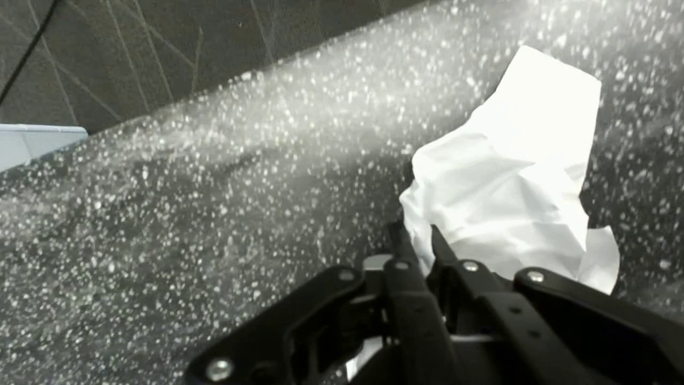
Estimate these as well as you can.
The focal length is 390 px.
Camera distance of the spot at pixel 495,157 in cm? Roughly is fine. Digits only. 15
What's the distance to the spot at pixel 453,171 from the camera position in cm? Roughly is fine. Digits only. 15
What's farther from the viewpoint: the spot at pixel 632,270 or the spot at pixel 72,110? spot at pixel 72,110
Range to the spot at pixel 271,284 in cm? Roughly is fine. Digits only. 19
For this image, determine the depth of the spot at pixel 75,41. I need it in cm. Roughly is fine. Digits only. 111
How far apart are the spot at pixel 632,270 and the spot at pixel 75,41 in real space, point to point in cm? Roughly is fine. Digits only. 137
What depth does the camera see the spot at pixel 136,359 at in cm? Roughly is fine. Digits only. 20
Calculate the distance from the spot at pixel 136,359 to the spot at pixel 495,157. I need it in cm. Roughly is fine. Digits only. 20
